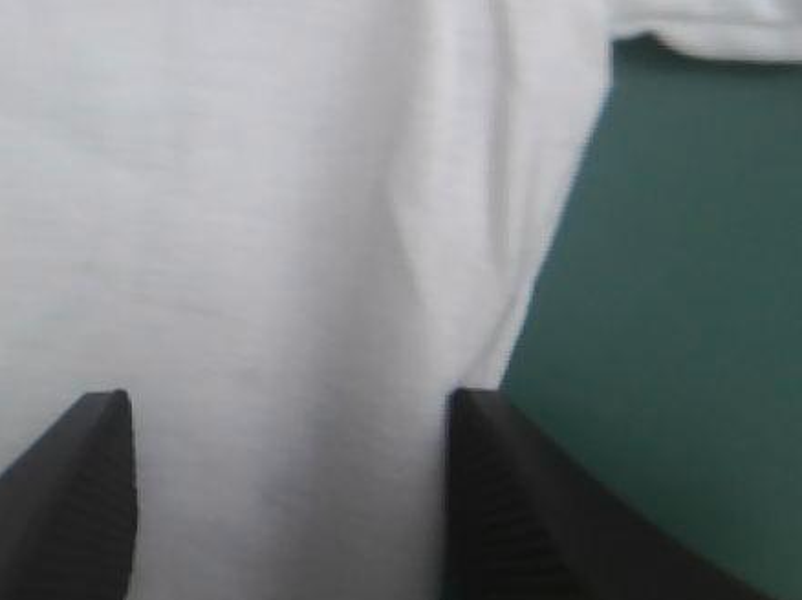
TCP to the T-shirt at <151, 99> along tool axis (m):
0.028
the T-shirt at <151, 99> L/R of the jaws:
left
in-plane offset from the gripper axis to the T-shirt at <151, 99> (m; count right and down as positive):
(-0.020, -0.043)
